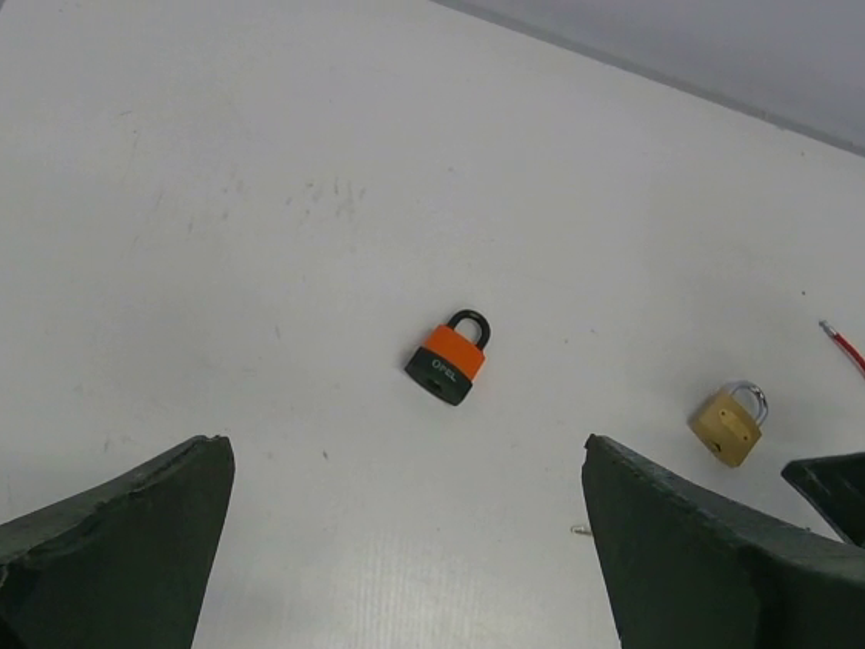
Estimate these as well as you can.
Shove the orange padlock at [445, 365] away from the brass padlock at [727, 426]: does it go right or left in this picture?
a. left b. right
a
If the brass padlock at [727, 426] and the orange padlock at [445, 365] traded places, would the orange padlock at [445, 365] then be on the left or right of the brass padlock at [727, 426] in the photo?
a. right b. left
a
